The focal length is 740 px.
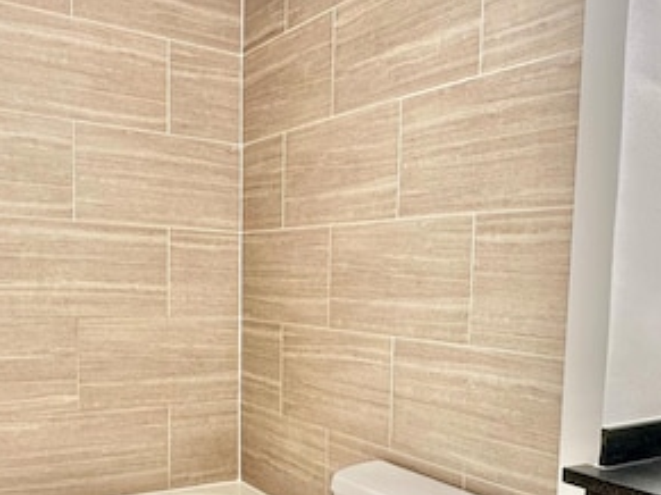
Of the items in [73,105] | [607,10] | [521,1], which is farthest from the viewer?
[73,105]

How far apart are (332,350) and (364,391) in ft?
0.66

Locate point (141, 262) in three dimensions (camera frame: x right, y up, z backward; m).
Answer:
(-0.65, -0.06, -2.61)

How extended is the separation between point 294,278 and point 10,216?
904 millimetres

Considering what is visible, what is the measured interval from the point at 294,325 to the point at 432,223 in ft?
2.48

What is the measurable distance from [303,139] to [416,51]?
58 centimetres

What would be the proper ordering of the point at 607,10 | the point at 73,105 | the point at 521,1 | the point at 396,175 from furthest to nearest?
the point at 73,105 → the point at 396,175 → the point at 521,1 → the point at 607,10

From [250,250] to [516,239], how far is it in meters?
1.30

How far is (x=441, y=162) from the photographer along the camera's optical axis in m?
1.94

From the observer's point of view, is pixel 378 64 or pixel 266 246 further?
pixel 266 246

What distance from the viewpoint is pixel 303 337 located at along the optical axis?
2462 mm

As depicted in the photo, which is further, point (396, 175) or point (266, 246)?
point (266, 246)

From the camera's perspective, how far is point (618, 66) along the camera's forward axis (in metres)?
1.45

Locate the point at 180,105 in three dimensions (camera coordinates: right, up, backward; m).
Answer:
(-0.52, 0.48, -2.71)

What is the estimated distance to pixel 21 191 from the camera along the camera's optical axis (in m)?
2.42

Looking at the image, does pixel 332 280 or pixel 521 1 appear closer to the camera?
pixel 521 1

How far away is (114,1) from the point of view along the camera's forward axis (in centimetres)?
260

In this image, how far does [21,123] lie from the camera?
7.98 feet

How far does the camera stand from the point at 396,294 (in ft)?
6.77

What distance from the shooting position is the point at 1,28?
242cm

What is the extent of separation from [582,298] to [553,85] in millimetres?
488

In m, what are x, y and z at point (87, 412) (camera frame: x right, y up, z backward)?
(-0.82, -0.57, -2.49)

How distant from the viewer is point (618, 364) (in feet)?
4.70
